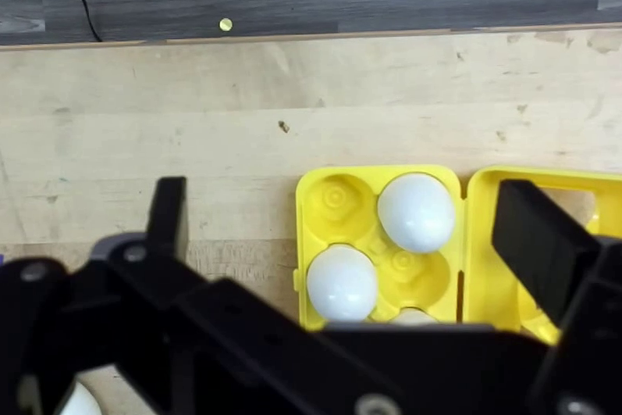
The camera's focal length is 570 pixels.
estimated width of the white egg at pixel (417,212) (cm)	4.5
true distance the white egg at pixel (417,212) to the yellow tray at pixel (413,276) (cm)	6.5
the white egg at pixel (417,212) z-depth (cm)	33.8
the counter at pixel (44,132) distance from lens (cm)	39.3
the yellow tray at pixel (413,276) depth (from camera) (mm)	381
